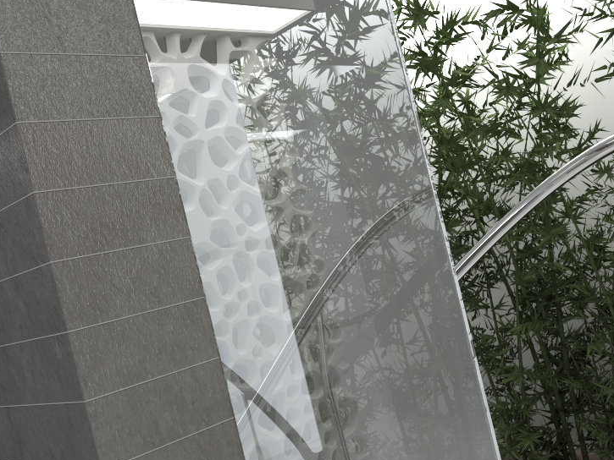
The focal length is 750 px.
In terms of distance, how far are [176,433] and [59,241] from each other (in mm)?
445

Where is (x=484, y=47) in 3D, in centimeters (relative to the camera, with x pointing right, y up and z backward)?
(127, 131, -535)

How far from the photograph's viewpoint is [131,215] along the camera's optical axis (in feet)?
5.09

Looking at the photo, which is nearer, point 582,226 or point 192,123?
point 192,123

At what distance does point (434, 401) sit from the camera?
2.05 m

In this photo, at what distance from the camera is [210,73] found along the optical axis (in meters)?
1.76

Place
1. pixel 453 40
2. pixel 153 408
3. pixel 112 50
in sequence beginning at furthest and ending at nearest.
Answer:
pixel 453 40
pixel 112 50
pixel 153 408

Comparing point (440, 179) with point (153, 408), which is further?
point (440, 179)

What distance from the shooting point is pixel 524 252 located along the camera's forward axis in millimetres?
4712

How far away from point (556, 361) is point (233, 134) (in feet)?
12.2

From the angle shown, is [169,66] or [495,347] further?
[495,347]

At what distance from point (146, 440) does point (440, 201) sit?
370cm

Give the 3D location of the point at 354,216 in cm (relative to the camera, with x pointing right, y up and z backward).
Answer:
(13, 3, -198)

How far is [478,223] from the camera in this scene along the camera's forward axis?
498cm

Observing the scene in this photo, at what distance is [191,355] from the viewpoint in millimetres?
1577

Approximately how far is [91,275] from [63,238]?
0.28 ft

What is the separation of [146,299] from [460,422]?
1.04 m

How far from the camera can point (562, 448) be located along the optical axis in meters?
4.70

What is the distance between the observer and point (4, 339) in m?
1.64

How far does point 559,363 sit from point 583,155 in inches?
97.8

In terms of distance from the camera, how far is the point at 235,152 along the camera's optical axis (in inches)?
69.2

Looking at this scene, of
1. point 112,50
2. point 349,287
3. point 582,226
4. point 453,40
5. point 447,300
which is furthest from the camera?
point 582,226

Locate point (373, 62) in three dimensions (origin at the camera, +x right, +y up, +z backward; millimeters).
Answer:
(189, 476, -2149)
